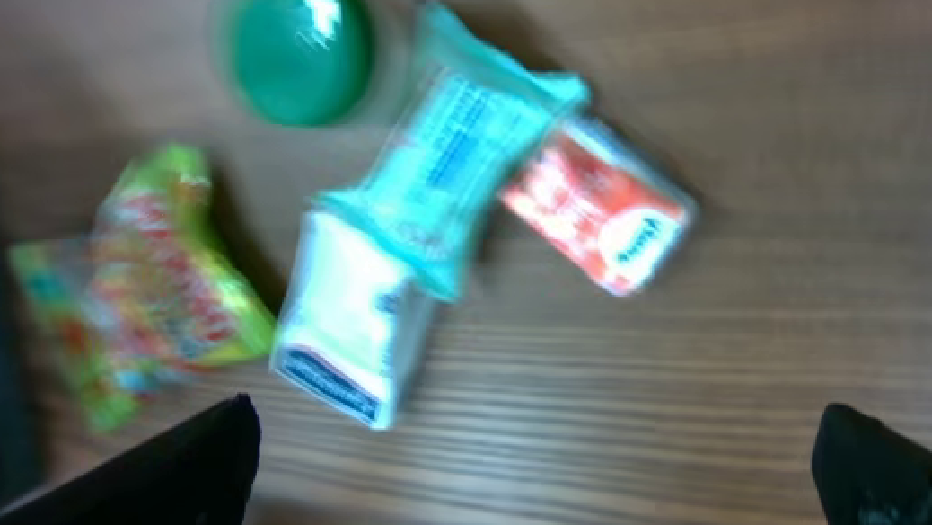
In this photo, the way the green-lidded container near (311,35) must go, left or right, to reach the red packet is right.
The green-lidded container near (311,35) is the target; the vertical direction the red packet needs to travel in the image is up.
